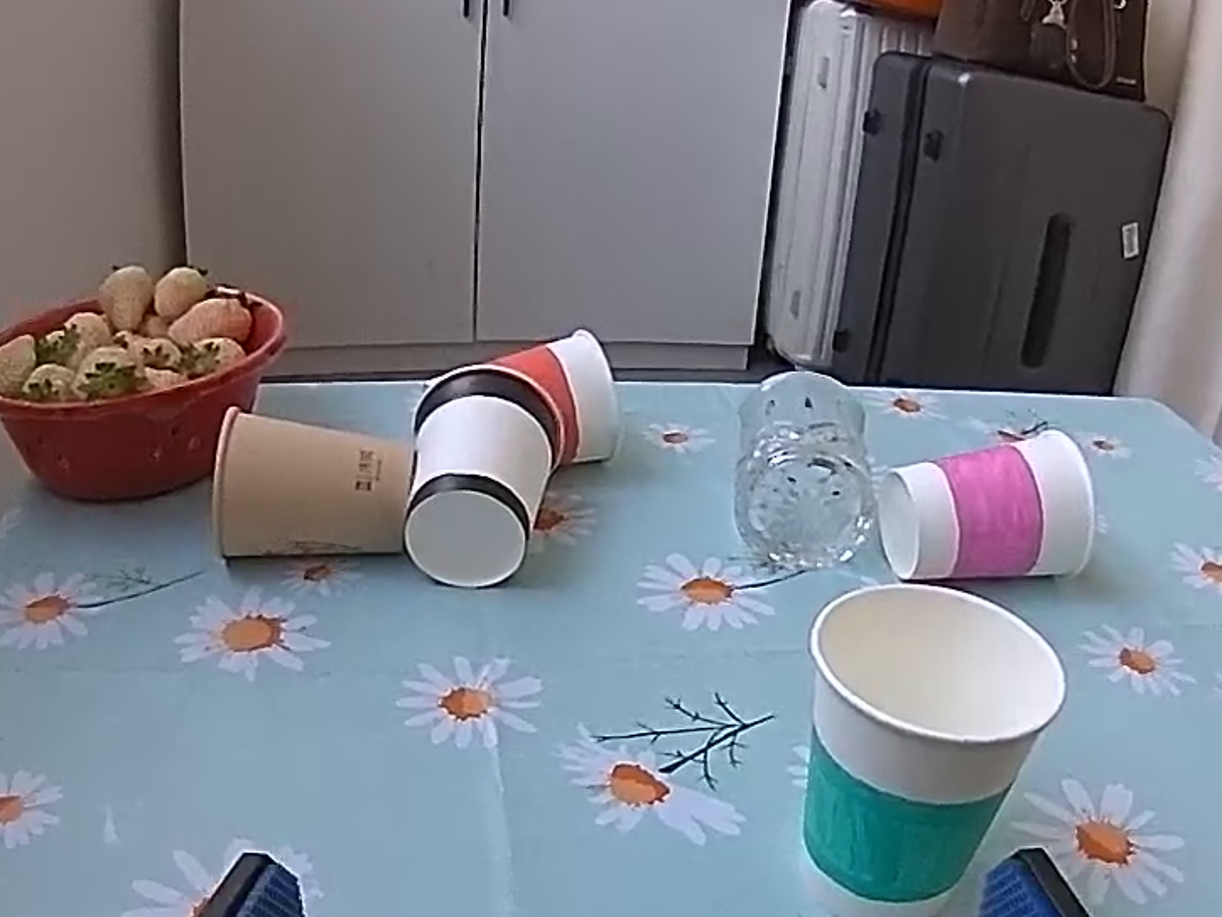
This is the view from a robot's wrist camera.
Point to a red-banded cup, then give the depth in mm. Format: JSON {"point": [556, 392], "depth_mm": 530}
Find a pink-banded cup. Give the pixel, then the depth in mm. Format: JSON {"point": [989, 510], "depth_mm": 470}
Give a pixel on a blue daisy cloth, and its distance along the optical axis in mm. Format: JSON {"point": [373, 748], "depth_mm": 372}
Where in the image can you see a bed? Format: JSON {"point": null}
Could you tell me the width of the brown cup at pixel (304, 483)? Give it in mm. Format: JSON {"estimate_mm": 60}
